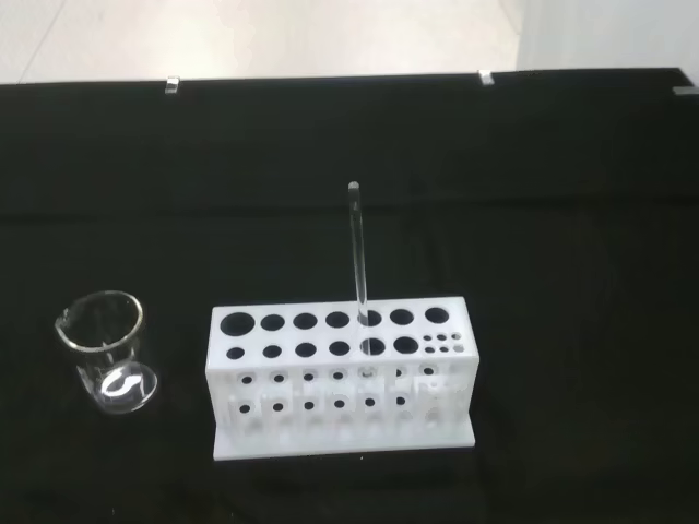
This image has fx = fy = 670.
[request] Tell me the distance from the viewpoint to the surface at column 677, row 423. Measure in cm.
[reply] Approximately 62.1 centimeters
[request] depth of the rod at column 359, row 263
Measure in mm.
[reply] Approximately 527 millimeters
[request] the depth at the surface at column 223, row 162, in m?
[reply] Approximately 0.910 meters
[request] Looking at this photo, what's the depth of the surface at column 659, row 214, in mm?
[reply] Approximately 843 millimeters
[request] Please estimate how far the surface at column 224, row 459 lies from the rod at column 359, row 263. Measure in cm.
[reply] Approximately 21.5 centimeters
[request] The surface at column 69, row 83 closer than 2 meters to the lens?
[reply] Yes
